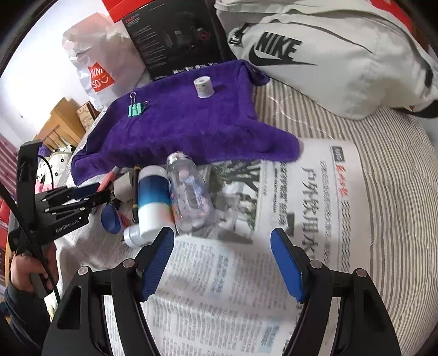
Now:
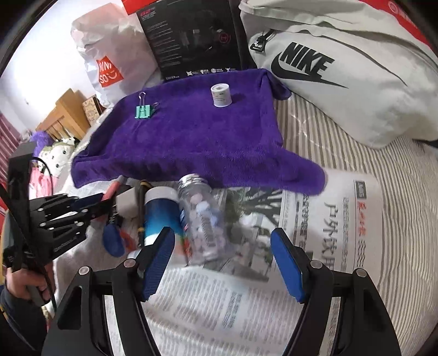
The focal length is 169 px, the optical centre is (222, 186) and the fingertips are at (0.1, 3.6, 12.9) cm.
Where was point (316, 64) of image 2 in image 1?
[287, 48]
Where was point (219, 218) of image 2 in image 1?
[204, 189]
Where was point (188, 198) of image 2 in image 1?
[175, 173]
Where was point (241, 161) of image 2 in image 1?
[219, 136]
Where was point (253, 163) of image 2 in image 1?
[229, 137]
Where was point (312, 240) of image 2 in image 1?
[292, 203]
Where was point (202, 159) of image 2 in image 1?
[187, 140]
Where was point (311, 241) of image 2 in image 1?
[292, 203]
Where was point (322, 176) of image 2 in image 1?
[297, 144]
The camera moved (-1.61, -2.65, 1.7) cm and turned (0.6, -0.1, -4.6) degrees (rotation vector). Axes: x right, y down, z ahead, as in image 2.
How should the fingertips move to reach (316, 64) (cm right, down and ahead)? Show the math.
In image 1: (287, 48)
Lens distortion: too large to triangulate
Estimated depth ≈ 15.5 cm
Right of the camera ≈ 12.5 cm
Down from the camera ≈ -16.2 cm
Offset = (right, down, depth) - fingertips = (12.5, -16.2, 15.5) - (0.1, 3.6, 12.9) = (12.4, -19.8, 2.6) cm
Between the fingers? no
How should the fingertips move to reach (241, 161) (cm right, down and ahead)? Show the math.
In image 1: (219, 136)
Lens distortion: too large to triangulate
Estimated depth ≈ 15.0 cm
Right of the camera = (x - centre x) * depth / focal length = (241 - 222) * 15.0 / 169 = 1.7 cm
Down from the camera = (y - centre y) * depth / focal length = (161 - 186) * 15.0 / 169 = -2.2 cm
Offset = (right, down, depth) - fingertips = (1.7, -2.2, 15.0) - (0.1, 3.6, 12.9) = (1.6, -5.8, 2.1) cm
Between the fingers? no
